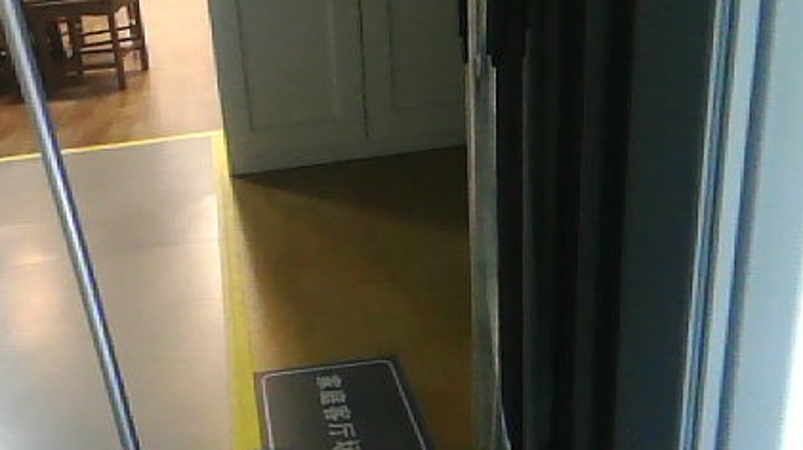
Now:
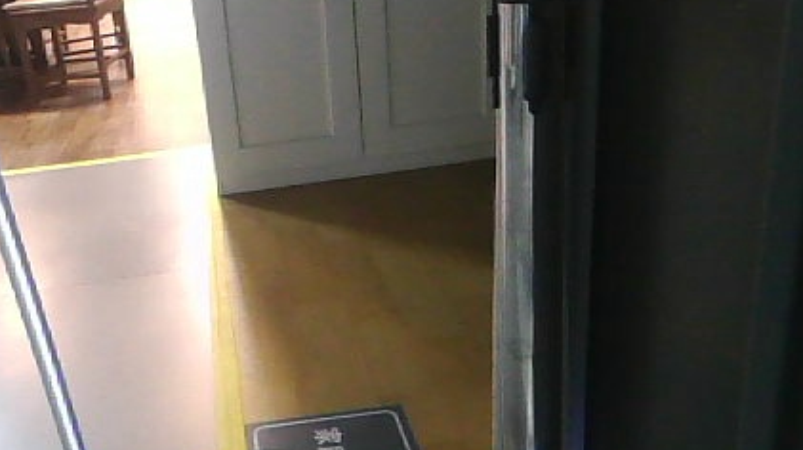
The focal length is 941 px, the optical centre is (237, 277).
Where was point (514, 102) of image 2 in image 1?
[479, 59]
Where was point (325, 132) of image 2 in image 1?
[330, 116]
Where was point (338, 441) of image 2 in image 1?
[338, 386]
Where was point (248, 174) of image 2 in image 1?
[259, 155]
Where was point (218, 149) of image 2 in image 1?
[229, 132]
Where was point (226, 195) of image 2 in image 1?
[236, 175]
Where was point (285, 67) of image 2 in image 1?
[293, 54]
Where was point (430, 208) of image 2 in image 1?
[428, 187]
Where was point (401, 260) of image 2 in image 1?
[400, 232]
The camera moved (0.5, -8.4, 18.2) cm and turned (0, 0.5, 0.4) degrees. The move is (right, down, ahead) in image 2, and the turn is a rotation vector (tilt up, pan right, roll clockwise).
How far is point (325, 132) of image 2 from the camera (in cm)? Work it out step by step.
In image 1: (330, 116)
Lens distortion: small
With the camera's turn undone = (330, 116) rotated by (0, -0.5, -0.4) degrees = (321, 116)
Disparity in y = 116 - 132 = -16 px
Pixels from centre = 116 - 277 = -161 px
Depth = (focal length * move down - pixels from centre * move ahead) / disparity = (941 * (-8.4) - (-161) * 18.2) / (-16) = (-7904.4 - (-2930.2)) / (-16) = -4974.2 / (-16) = 310.9 cm
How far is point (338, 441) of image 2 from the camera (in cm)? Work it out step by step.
In image 1: (338, 386)
Lens distortion: small
With the camera's turn undone = (338, 386) rotated by (0, -0.5, -0.4) degrees = (330, 385)
Disparity in y = 385 - 441 = -56 px
Pixels from centre = 385 - 277 = 108 px
Depth = (focal length * move down - pixels from centre * move ahead) / disparity = (941 * (-8.4) - 108 * 18.2) / (-56) = (-7904.4 - 1965.6) / (-56) = -9870 / (-56) = 176.2 cm
